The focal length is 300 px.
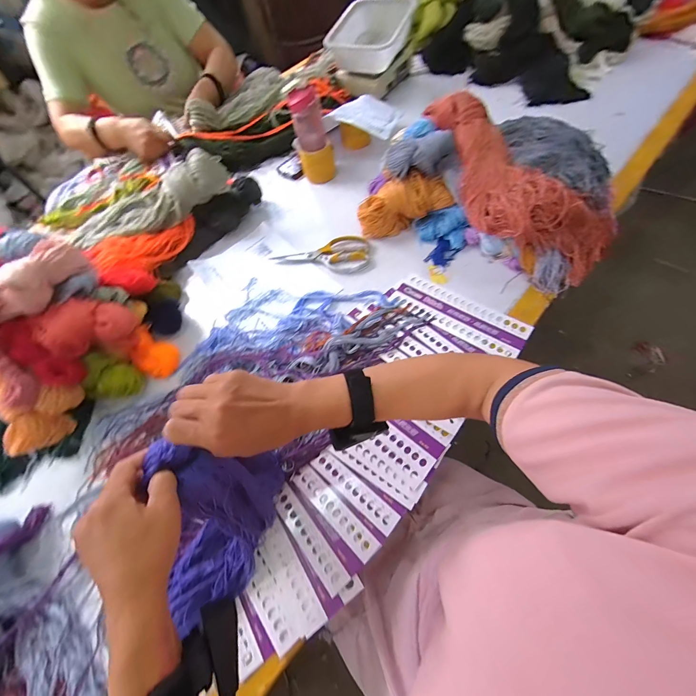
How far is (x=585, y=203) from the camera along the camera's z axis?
0.51 metres

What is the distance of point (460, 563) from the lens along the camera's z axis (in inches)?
10.65

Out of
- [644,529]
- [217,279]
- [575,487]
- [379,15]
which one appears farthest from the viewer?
[379,15]

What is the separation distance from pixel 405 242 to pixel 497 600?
1.969 feet

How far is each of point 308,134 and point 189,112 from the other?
372 millimetres

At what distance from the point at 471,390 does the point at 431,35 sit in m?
1.35

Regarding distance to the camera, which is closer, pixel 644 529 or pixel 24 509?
pixel 644 529

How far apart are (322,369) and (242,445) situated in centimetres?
24.6

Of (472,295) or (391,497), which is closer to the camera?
(391,497)

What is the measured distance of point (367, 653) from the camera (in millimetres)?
420

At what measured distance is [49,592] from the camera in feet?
1.34

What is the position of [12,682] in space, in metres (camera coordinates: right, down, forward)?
(-0.415, 0.415, 0.371)

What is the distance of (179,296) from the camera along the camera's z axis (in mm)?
660

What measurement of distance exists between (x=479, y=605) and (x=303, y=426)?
0.664 feet

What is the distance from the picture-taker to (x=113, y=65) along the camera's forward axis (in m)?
0.89

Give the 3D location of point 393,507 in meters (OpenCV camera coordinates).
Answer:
(0.063, 0.220, 0.413)

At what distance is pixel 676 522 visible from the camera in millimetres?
150

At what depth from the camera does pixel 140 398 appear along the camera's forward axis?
0.55 meters

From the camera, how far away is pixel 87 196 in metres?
0.79

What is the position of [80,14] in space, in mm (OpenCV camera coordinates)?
(-720, -898, 805)

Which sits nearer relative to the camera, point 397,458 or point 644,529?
point 644,529

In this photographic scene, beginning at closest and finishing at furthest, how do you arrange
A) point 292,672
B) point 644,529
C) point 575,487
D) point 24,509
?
point 644,529 → point 575,487 → point 24,509 → point 292,672

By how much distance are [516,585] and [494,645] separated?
4.0 cm
